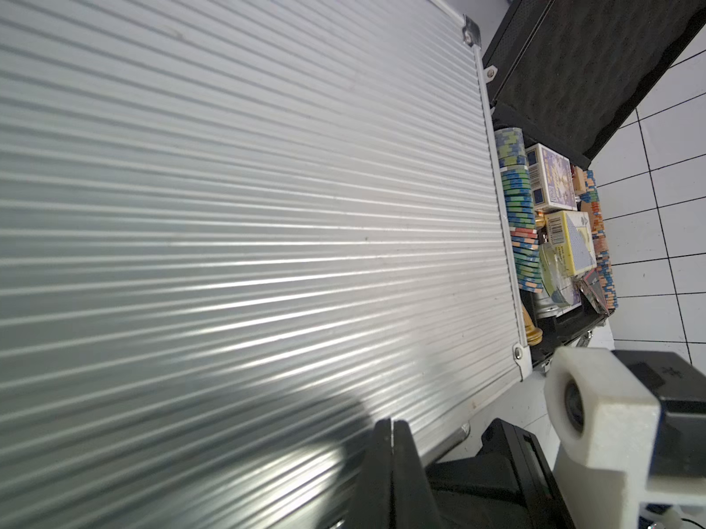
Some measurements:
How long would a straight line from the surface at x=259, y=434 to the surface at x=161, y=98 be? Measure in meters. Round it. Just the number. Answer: 0.09
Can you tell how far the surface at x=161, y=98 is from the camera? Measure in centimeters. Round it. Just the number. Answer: 8
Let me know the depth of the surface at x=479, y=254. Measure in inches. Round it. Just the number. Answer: 6
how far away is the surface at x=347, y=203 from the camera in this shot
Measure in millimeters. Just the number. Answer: 107
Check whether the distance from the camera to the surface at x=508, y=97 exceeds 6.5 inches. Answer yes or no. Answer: Yes
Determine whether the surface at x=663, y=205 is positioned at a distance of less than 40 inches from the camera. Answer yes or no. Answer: Yes
